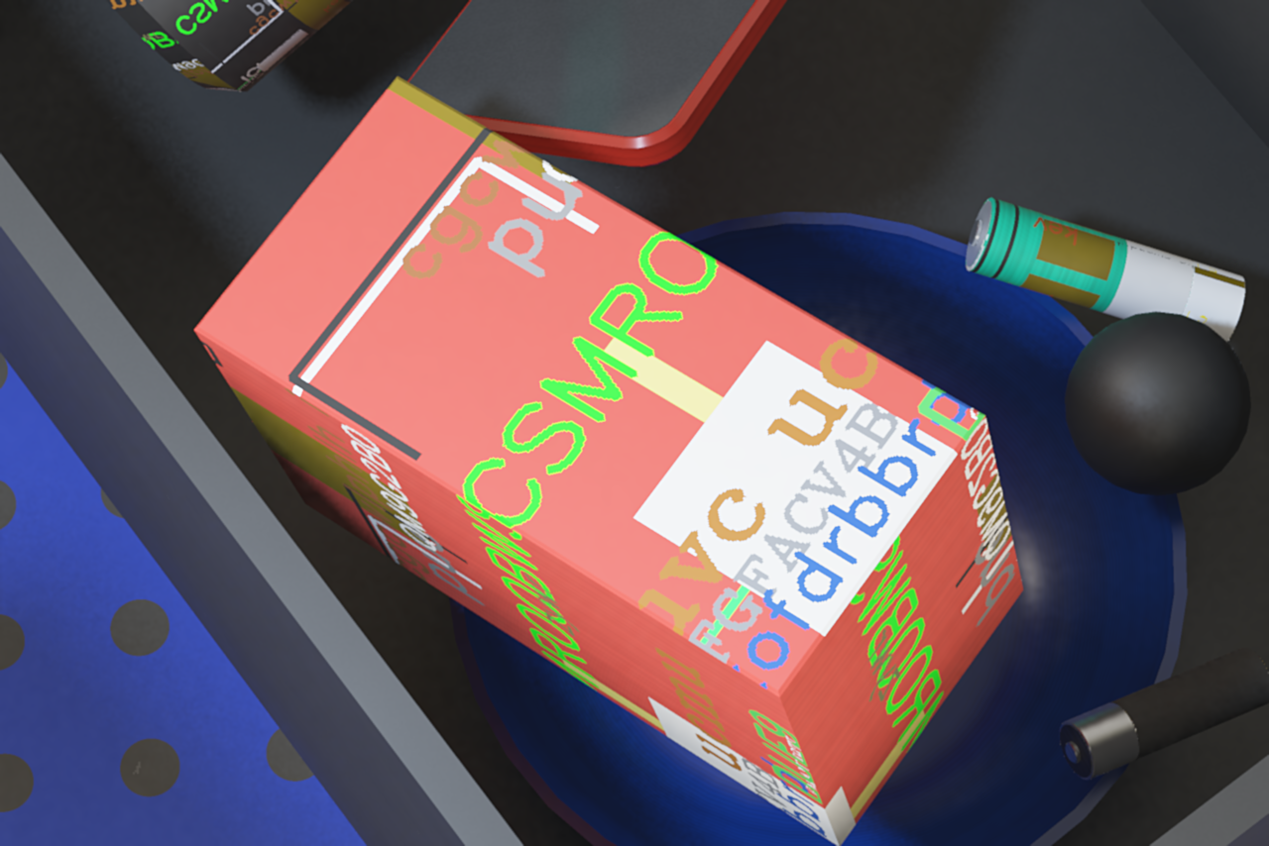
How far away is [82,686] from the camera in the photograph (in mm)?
912

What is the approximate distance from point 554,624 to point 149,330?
20.7cm

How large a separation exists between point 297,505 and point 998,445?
173 mm

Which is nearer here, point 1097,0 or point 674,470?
point 674,470

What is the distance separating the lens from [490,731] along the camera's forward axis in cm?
90.7

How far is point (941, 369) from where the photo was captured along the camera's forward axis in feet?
3.029

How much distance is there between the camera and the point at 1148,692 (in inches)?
33.76

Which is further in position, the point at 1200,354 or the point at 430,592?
the point at 430,592

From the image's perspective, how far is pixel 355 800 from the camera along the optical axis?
2.817 ft

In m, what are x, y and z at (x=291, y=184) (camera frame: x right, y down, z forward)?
(-0.087, -0.061, 0.953)

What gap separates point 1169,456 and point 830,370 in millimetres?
155

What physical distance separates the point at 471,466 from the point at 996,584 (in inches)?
4.71

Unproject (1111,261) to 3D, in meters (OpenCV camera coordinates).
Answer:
(0.113, -0.038, 0.891)

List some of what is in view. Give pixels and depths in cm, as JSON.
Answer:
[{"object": "ball", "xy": [1157, 403], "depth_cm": 85.1}]

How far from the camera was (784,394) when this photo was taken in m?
0.725

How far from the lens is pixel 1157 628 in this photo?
2.890ft

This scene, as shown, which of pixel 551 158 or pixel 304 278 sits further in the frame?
pixel 551 158

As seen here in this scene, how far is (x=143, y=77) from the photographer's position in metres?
0.961
